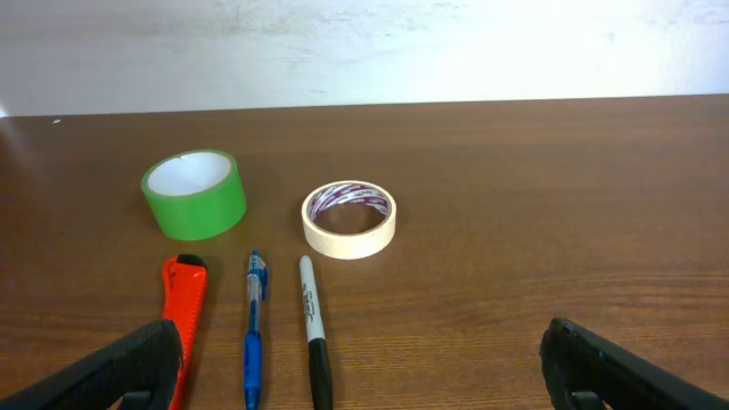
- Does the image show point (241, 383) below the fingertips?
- yes
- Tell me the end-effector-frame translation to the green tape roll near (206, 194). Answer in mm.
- 141 mm to the left, then 63 mm down, then 230 mm forward
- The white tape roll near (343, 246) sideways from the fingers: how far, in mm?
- 19 mm to the left
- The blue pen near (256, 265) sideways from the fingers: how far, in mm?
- 92 mm to the left
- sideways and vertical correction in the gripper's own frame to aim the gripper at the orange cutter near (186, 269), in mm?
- 148 mm to the left, then 109 mm down
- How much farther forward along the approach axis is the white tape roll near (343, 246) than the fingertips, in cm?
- about 20.5 cm
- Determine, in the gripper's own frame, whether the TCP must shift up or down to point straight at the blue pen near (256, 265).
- down
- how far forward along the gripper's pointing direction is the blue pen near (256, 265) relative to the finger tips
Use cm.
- about 19.1 cm
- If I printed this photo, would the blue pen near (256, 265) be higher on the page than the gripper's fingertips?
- yes
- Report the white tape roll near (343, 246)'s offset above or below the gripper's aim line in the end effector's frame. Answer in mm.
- 103 mm down
